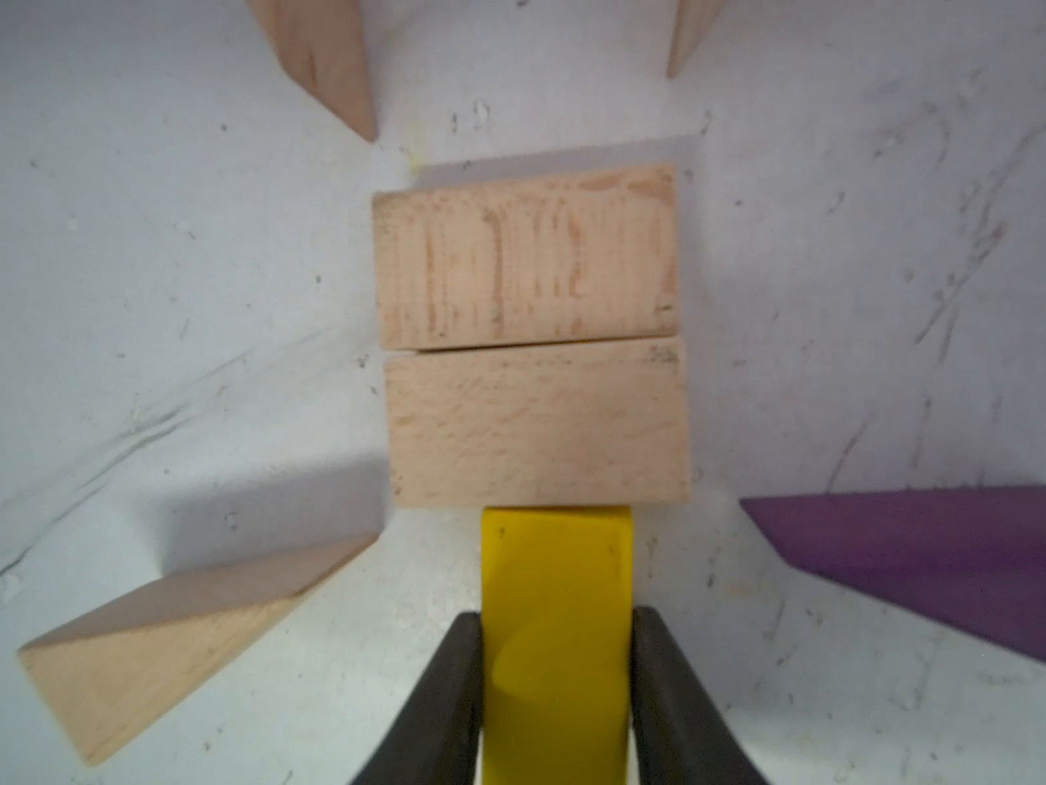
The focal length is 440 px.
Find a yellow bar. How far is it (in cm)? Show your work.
Pixel: (554, 554)
Endpoints: (484, 645), (629, 645)
Size in the image = 629 − 484 = 145 px
True size ≈ 2.8 cm
Distance = focal length × true size / size in the image = 440 × 2.8 / 145 = 8.5 cm
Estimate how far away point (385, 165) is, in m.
0.10
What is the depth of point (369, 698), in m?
0.11
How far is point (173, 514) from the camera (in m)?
0.12
